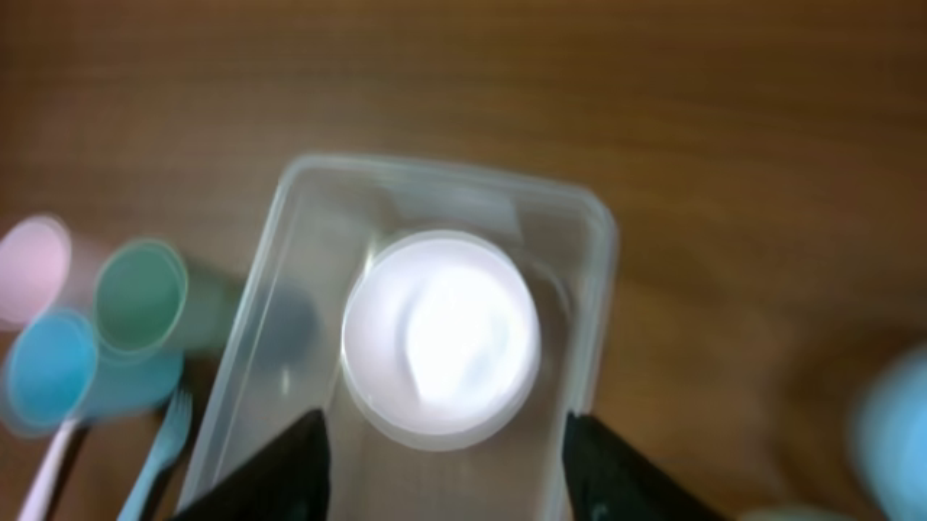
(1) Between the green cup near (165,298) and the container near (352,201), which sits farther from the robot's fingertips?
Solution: the green cup
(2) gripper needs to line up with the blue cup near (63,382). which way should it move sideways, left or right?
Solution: left
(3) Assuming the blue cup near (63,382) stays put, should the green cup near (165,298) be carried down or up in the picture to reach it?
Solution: down
